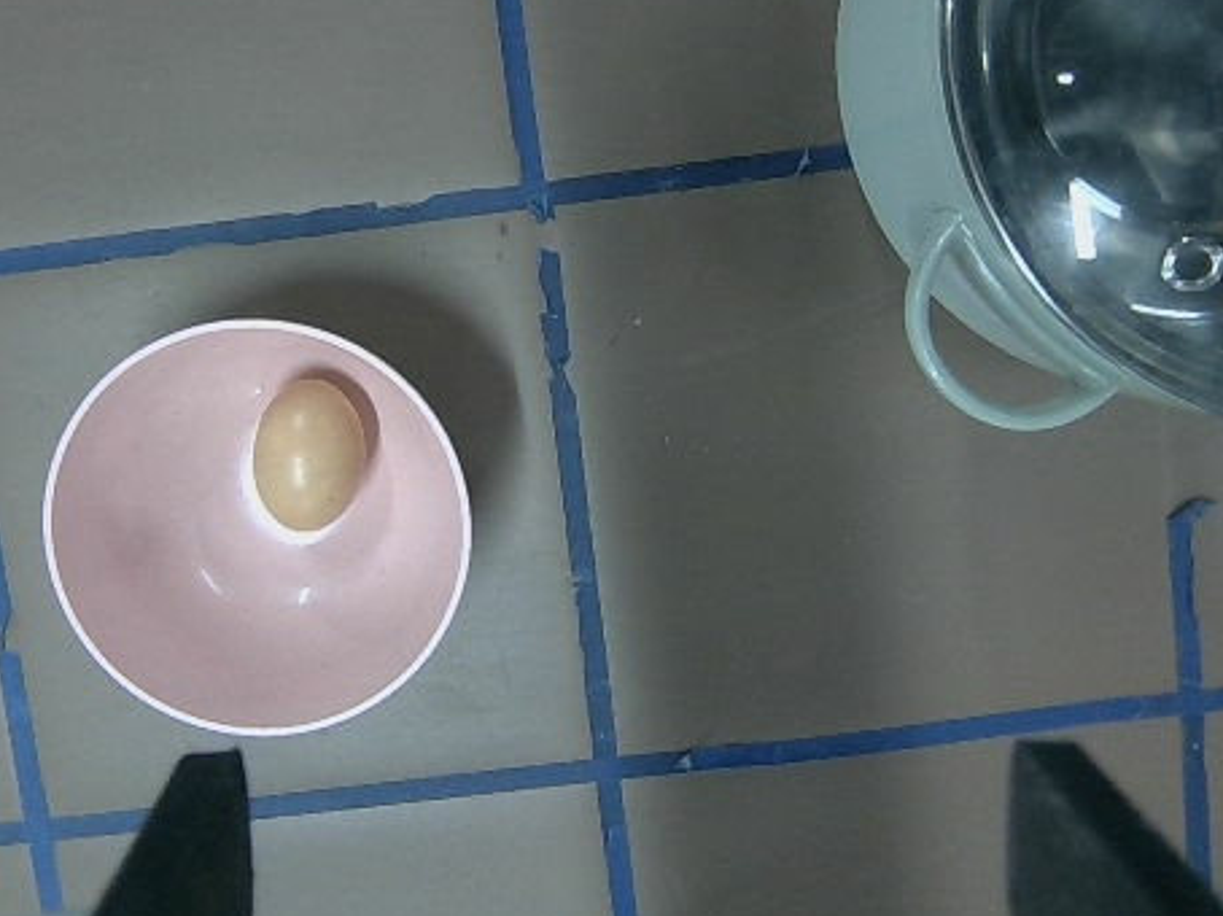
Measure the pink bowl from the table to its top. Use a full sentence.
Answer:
As it sits, the pink bowl is 60 millimeters tall.
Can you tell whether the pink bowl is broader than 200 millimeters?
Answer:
No.
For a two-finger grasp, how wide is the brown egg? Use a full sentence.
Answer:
The brown egg is roughly 41 millimeters across.
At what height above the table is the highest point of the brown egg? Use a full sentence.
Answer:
The top of the brown egg is 39 millimeters above the table.
